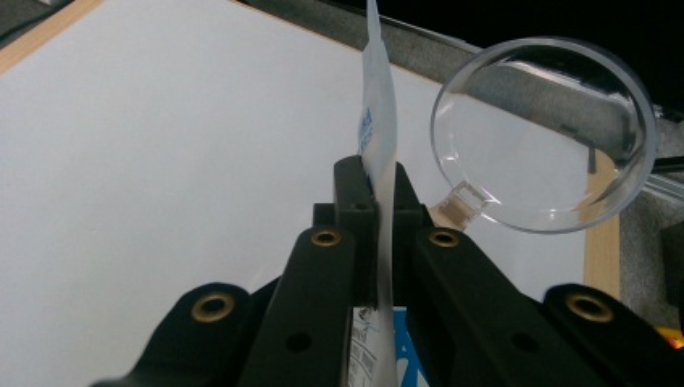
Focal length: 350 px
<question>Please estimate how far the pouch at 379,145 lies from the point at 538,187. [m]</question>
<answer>around 0.271 m</answer>
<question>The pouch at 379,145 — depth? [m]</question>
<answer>around 0.097 m</answer>
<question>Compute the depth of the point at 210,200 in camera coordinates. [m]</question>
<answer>around 0.264 m</answer>
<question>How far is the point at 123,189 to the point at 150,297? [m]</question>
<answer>around 0.087 m</answer>
